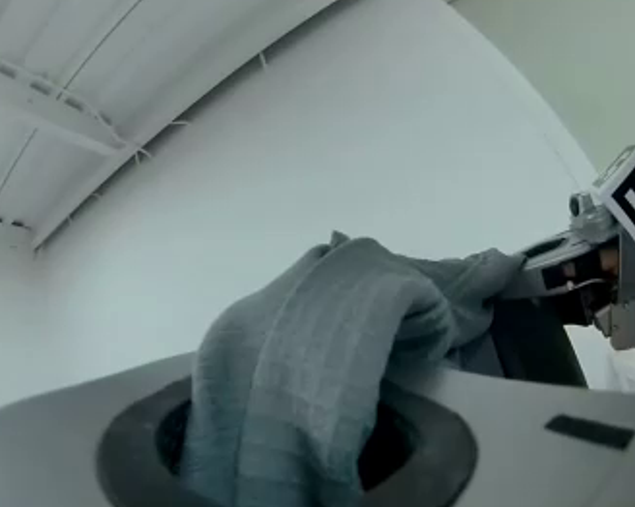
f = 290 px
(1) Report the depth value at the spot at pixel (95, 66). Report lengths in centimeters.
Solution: Roughly 109.9 centimeters.
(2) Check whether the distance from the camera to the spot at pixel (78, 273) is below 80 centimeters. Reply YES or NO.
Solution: NO
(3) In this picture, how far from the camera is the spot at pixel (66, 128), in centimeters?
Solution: That's 120.4 centimeters.
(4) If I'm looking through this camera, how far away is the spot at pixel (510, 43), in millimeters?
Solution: About 986 millimeters from the camera.
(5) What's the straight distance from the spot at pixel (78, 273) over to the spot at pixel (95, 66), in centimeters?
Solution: 166.8 centimeters
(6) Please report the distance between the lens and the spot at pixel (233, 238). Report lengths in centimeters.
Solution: Roughly 136.1 centimeters.
